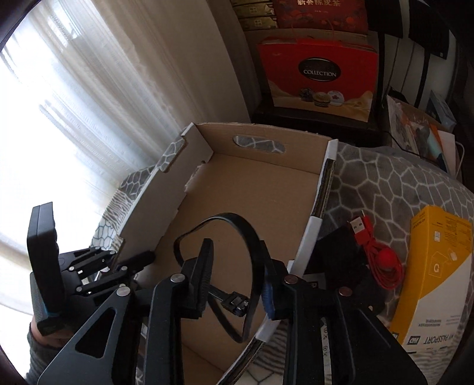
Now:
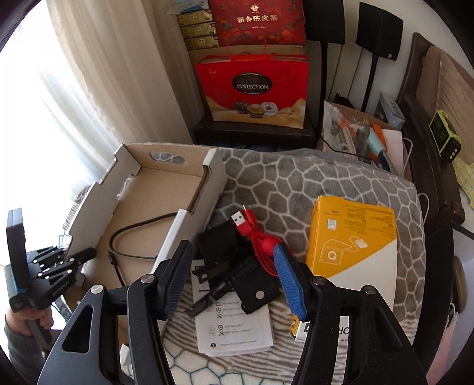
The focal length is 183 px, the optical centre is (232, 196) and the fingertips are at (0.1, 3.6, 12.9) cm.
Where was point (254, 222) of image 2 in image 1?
[371, 230]
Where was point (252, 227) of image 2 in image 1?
[370, 237]
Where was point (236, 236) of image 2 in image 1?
[354, 245]
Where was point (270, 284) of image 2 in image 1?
[379, 297]
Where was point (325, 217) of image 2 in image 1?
[432, 228]
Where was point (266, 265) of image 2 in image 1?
[379, 278]
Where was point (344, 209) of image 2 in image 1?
[444, 221]
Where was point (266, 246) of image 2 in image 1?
[385, 258]
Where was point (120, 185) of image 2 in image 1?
[188, 174]
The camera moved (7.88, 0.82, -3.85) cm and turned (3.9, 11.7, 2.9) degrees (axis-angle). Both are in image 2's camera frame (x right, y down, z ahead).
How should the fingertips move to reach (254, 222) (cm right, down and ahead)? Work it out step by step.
Same point in image 1: (371, 230)
Lens distortion: too large to triangulate
Depth ~ 19.0 cm
Right of the camera = (x - centre x) * depth / focal length = (254 - 232) * 19.0 / 183 = 2.3 cm
Down from the camera = (y - centre y) * depth / focal length = (222 - 196) * 19.0 / 183 = 2.7 cm
Offset = (right, down, depth) - fingertips = (2.3, 2.7, 19.0) - (0.1, 3.6, 12.9) = (2.2, -0.9, 6.1) cm
Between the fingers? no
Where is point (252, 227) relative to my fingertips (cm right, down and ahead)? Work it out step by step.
Same point in image 1: (370, 237)
Lens distortion: too large to triangulate
Depth ~ 19.0 cm
Right of the camera = (x - centre x) * depth / focal length = (252 - 232) * 19.0 / 183 = 2.1 cm
Down from the camera = (y - centre y) * depth / focal length = (227 - 196) * 19.0 / 183 = 3.2 cm
Offset = (right, down, depth) - fingertips = (2.1, 3.2, 19.0) - (0.1, 3.6, 12.9) = (2.0, -0.4, 6.1) cm
Between the fingers? no
